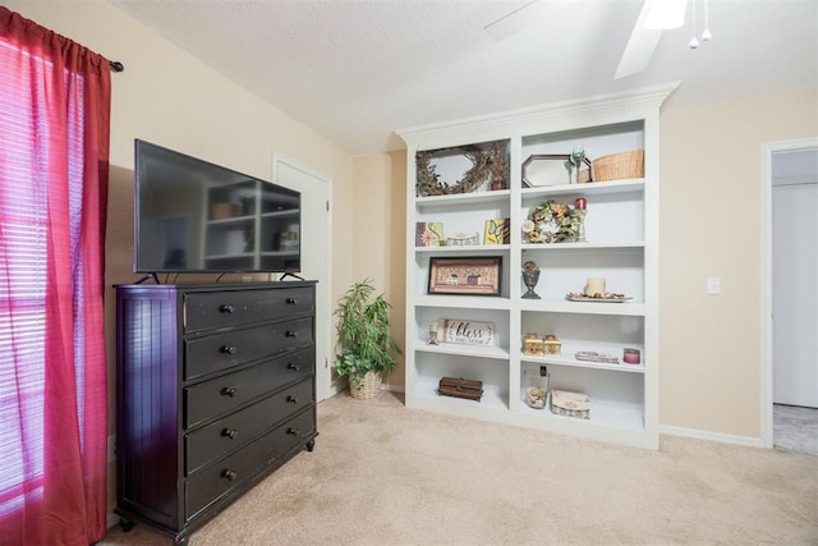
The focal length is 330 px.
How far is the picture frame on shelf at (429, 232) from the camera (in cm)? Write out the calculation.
Opposite edges: (415, 234), (443, 234)
True span ≈ 26.1 cm
Span in the image = 443 - 415 = 28 px
Distance = focal length * true span / span in the image = 330 * 26.1 / 28 = 307.6 cm
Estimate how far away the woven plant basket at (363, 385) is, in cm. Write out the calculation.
Opposite edges: (349, 385), (381, 385)
True span ≈ 31.1 cm
Span in the image = 381 - 349 = 32 px
Distance = focal length * true span / span in the image = 330 * 31.1 / 32 = 320.7 cm
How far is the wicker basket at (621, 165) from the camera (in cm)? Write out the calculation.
Opposite edges: (591, 168), (644, 163)
True span ≈ 38.4 cm
Span in the image = sqrt((644 - 591)^2 + (168 - 163)^2) = 53 px
Distance = focal length * true span / span in the image = 330 * 38.4 / 53 = 239.1 cm
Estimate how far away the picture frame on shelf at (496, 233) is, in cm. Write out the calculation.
Opposite edges: (496, 218), (496, 245)
True span ≈ 23.2 cm
Span in the image = 245 - 218 = 27 px
Distance = focal length * true span / span in the image = 330 * 23.2 / 27 = 283.6 cm
